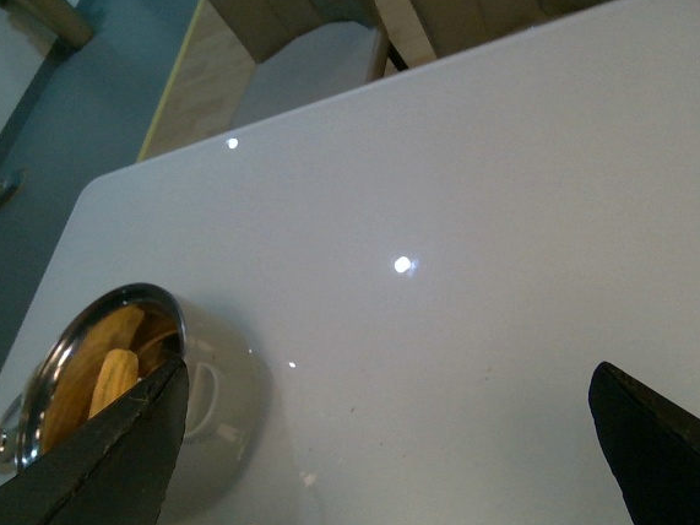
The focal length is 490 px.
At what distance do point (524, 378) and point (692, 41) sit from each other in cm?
46.0

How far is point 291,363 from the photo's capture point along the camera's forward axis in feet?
1.87

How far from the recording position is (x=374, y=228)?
2.078 feet

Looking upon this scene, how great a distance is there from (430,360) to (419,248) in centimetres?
14.4

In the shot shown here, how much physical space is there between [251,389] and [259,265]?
19.7 cm

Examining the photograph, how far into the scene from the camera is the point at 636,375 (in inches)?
16.36

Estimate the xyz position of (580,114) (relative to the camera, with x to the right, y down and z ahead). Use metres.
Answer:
(0.279, -0.179, 0.590)

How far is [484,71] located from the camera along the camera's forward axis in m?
0.70

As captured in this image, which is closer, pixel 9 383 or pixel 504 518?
pixel 504 518

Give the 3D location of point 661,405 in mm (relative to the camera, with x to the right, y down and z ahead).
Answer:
(55, 25, 85)

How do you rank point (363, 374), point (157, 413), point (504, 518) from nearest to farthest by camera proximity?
1. point (157, 413)
2. point (504, 518)
3. point (363, 374)

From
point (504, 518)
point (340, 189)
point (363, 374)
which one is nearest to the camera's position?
point (504, 518)

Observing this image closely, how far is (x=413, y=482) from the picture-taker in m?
0.45

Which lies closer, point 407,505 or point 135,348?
point 407,505

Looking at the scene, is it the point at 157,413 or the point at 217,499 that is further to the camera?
the point at 217,499

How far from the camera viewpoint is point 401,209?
631 millimetres

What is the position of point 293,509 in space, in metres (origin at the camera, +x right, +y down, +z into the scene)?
(-0.056, 0.245, 0.478)

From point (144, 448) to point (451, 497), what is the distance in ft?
1.33

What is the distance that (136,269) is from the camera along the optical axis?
0.81 m

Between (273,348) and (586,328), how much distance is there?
34.5 centimetres

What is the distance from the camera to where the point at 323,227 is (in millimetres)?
675

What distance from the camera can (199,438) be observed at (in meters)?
0.45

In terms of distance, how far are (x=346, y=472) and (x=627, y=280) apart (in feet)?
1.08
